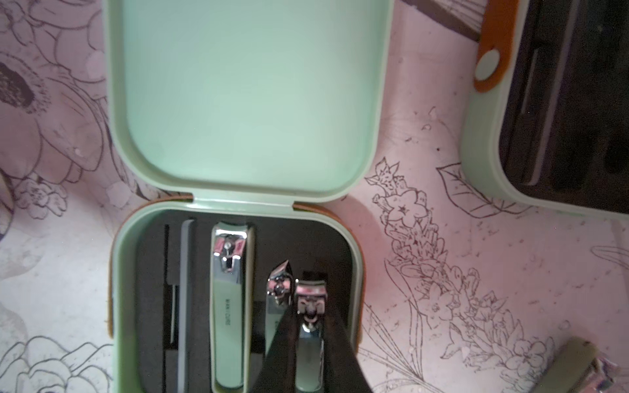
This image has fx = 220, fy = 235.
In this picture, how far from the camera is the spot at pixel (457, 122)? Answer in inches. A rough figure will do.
4 in
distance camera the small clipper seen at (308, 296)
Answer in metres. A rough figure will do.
0.09 m
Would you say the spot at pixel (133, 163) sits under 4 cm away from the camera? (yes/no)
no
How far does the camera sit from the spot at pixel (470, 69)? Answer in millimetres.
110 mm
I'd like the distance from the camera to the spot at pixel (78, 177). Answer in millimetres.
109 mm
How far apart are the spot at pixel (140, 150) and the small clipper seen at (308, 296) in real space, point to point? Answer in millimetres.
91 mm
